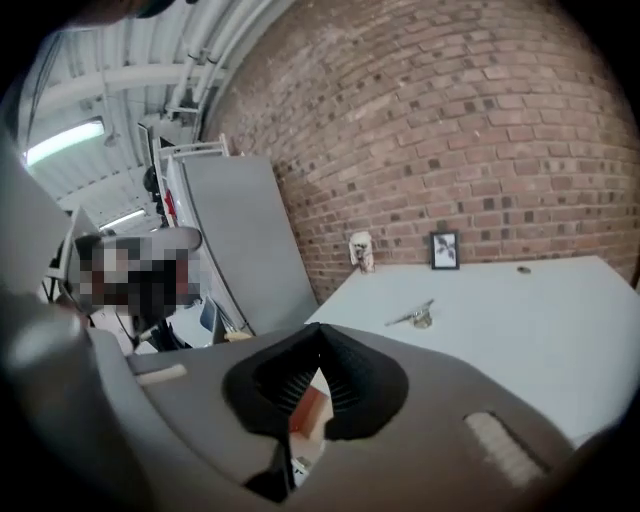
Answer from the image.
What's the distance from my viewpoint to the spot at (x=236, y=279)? 63.8 cm
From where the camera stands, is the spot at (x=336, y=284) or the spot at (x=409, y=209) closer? The spot at (x=409, y=209)
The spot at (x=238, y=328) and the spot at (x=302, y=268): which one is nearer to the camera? The spot at (x=238, y=328)
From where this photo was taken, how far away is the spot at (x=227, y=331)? 63.5 cm
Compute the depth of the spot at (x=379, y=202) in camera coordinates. 60.6 cm
